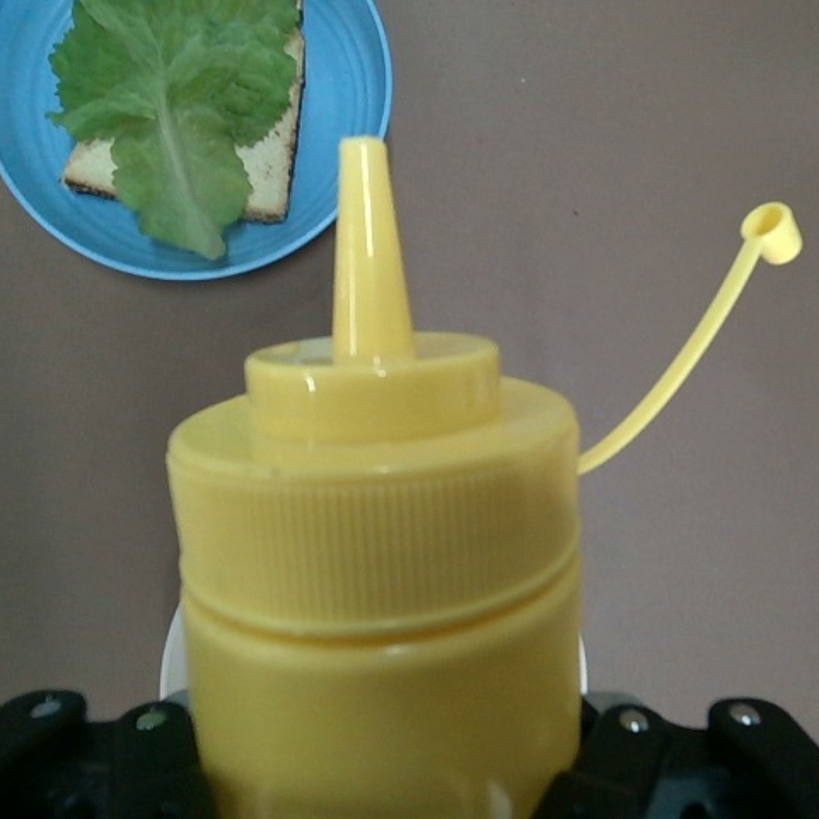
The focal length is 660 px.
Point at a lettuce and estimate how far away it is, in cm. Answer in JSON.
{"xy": [183, 81], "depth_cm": 30.8}
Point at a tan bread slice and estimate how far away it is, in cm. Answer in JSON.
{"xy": [270, 157], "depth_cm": 32.5}
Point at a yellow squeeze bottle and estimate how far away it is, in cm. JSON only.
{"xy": [377, 512], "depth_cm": 7.2}
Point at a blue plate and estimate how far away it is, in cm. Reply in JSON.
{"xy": [350, 77], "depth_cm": 33.4}
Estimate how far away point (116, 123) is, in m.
0.309
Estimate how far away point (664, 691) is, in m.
0.339
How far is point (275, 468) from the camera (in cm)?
7.4
